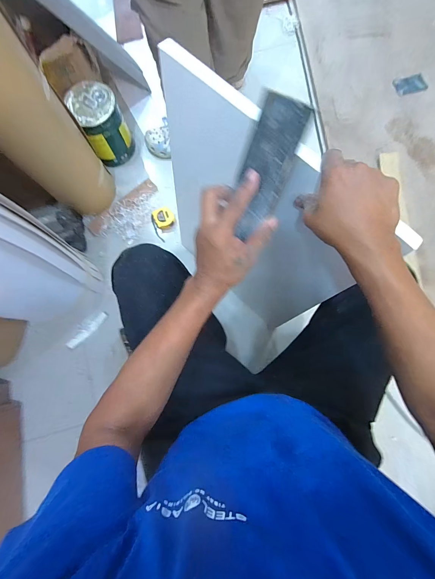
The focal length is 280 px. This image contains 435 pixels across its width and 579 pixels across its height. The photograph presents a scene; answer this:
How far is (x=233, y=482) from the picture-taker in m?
0.275

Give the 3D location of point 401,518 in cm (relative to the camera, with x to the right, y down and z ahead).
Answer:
(14.3, 17.9, 21.4)

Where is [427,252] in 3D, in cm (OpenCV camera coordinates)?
(70.0, -12.2, 91.8)

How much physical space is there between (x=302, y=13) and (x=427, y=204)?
3.139 feet

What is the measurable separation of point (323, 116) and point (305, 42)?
0.345 meters

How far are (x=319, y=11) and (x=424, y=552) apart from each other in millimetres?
1677

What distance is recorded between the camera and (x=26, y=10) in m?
0.821

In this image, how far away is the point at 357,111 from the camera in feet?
3.270

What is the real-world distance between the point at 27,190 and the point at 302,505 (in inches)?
43.61

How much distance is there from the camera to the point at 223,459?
31.4 cm

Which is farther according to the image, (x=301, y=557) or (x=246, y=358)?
(x=246, y=358)

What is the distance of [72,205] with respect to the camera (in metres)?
0.896

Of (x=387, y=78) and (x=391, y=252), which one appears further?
(x=387, y=78)

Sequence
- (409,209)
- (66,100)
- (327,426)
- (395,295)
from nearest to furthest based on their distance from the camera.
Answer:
(395,295) → (327,426) → (66,100) → (409,209)

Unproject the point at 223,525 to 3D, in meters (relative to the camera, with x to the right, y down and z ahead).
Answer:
(0.005, 0.191, 0.222)

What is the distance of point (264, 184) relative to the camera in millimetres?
342

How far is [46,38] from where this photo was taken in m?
0.902

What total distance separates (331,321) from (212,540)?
0.406 metres

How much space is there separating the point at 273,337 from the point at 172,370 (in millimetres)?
570

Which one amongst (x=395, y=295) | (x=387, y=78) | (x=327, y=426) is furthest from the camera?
(x=387, y=78)

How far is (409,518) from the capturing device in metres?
0.216

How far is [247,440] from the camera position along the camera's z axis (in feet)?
1.149
